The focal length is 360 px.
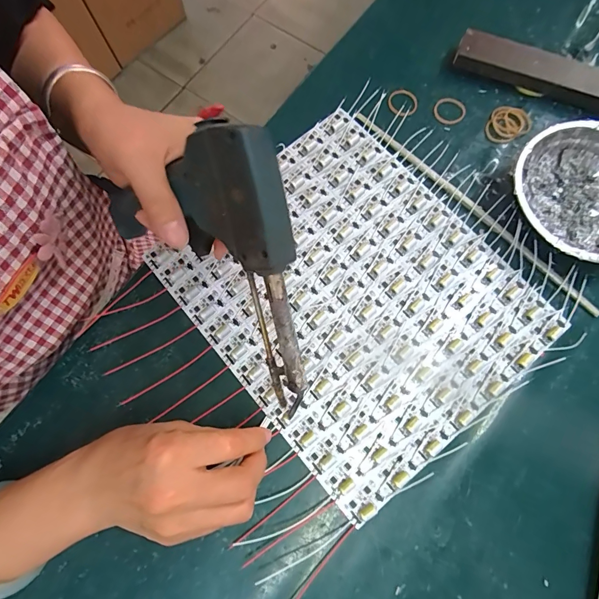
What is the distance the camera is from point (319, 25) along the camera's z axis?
121.5 centimetres

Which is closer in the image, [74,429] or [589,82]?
[74,429]

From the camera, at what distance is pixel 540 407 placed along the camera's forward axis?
0.935 ft

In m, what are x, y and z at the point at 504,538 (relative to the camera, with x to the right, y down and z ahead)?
(0.151, 0.177, 0.260)

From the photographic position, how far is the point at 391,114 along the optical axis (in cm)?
36.7

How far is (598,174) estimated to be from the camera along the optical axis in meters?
0.331

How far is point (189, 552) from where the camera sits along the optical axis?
0.263 m

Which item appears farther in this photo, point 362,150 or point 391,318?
point 362,150

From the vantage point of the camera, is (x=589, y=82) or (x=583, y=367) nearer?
(x=583, y=367)

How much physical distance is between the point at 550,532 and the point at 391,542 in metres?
0.115

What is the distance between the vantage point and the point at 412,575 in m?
0.257

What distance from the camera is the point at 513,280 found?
31.2cm

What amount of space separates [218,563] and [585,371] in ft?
1.069

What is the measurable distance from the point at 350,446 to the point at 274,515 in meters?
0.078

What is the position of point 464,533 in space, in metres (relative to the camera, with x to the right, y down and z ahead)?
(0.123, 0.175, 0.263)

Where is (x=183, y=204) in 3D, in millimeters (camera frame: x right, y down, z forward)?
(-74, -60, 229)

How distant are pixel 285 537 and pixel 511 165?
0.385 m

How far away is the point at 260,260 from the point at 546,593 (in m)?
0.306

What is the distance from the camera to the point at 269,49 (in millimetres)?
1329

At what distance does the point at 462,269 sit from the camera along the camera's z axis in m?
0.316

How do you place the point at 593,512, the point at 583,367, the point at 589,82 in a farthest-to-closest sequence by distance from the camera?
1. the point at 589,82
2. the point at 583,367
3. the point at 593,512

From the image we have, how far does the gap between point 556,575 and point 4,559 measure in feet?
1.209

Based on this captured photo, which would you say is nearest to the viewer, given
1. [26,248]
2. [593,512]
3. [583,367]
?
[26,248]
